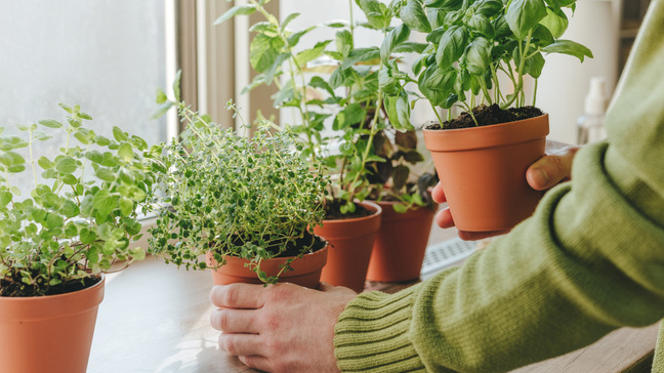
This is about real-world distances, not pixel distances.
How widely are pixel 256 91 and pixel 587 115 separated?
1.39 metres

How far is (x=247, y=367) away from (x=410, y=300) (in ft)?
0.80

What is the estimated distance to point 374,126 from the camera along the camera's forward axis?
1106 mm

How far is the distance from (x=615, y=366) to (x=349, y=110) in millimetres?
540

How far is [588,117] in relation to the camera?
237 centimetres

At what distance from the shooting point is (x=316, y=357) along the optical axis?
79 centimetres

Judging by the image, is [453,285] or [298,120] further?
[298,120]

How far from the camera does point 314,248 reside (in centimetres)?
95

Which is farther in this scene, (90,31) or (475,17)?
(90,31)

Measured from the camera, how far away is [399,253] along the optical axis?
1226mm

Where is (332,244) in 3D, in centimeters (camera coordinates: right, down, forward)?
(0, 9, 106)

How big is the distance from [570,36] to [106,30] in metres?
1.69

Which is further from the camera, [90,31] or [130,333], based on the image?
[90,31]

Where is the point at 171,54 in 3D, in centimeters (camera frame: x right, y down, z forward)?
(-32, -27, 139)

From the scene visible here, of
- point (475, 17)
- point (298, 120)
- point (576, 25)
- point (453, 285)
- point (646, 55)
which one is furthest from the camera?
point (576, 25)

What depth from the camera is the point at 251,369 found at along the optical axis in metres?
0.86

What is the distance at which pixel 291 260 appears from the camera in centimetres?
87

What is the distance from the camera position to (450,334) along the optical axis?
659 mm

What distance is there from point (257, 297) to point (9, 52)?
2.13ft

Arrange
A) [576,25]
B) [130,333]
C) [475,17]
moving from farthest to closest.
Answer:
[576,25] → [130,333] → [475,17]

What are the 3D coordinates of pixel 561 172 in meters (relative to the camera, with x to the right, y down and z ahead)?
(0.29, -0.02, 0.87)

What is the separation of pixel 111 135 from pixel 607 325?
103 cm

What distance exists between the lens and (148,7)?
1.36 meters
